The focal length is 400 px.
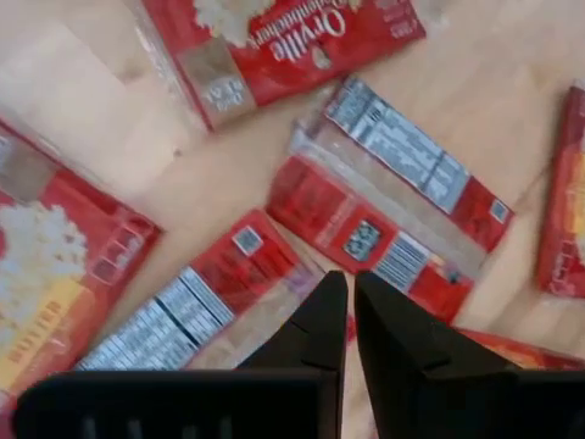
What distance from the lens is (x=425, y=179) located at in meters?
0.257

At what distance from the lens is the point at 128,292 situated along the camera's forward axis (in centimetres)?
22.3

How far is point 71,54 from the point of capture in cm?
22.0

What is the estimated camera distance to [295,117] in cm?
24.7

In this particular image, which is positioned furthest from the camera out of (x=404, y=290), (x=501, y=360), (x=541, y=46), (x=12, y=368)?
(x=541, y=46)

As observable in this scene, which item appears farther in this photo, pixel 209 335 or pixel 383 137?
pixel 383 137

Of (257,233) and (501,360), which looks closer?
(501,360)

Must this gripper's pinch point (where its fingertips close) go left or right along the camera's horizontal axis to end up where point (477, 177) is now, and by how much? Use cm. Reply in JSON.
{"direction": "right", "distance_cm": 11.8}

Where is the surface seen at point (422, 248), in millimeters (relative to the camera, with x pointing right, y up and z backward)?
(85, -19, -255)

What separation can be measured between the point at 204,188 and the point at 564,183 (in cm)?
26.0

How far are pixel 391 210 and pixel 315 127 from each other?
7.2cm

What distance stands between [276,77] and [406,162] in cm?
9.9

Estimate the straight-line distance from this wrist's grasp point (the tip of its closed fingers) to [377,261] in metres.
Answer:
0.145

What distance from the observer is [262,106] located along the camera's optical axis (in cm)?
23.1

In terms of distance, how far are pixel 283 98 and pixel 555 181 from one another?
0.214 m

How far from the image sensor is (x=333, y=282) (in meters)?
0.095

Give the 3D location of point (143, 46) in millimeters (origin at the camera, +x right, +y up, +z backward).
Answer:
(-84, 98, -228)

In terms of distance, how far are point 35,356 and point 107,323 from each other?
3.5 cm

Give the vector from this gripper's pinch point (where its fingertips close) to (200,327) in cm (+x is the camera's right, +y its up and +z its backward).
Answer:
(-6.6, -3.9, -11.1)

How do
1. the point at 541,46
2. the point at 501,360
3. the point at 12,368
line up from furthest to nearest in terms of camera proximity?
1. the point at 541,46
2. the point at 12,368
3. the point at 501,360

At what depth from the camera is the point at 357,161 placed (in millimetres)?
249

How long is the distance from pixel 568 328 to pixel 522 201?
10.8 centimetres

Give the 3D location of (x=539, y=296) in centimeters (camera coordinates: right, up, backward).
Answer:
(18.8, -5.9, -28.9)

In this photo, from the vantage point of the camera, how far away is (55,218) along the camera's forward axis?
0.673ft

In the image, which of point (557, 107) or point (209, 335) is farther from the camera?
point (557, 107)

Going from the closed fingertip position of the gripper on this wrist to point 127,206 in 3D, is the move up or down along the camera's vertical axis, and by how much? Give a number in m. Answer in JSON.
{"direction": "up", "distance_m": 0.027}

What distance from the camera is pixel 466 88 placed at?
10.93 inches
